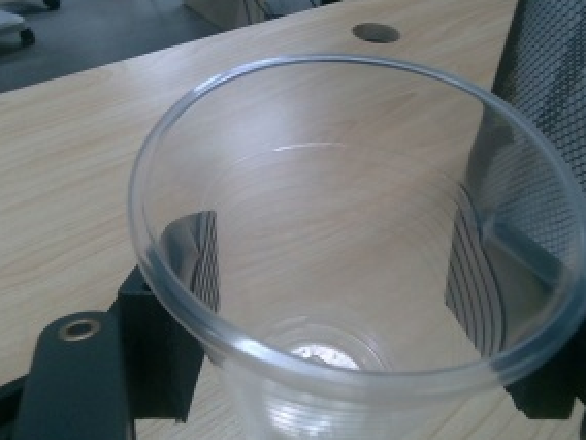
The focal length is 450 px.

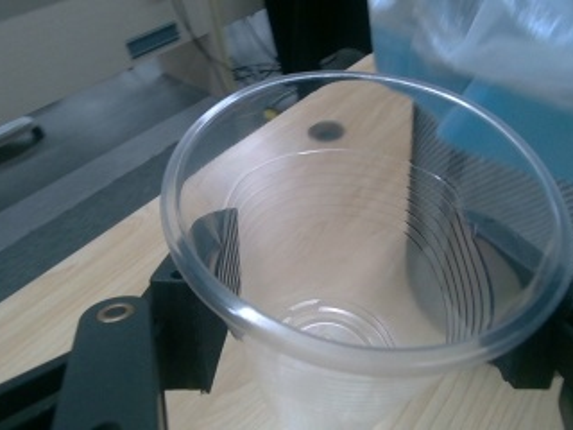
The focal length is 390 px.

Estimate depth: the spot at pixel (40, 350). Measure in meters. 0.350
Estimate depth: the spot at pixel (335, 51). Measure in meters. 1.657
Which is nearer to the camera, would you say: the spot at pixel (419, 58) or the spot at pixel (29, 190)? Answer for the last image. spot at pixel (419, 58)
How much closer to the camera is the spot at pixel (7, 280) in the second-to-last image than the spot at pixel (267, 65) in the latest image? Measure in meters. 1.706
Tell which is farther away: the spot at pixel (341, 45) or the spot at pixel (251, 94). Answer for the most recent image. spot at pixel (341, 45)
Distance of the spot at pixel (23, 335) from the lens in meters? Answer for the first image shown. 0.203
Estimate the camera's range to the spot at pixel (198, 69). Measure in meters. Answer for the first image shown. 0.386
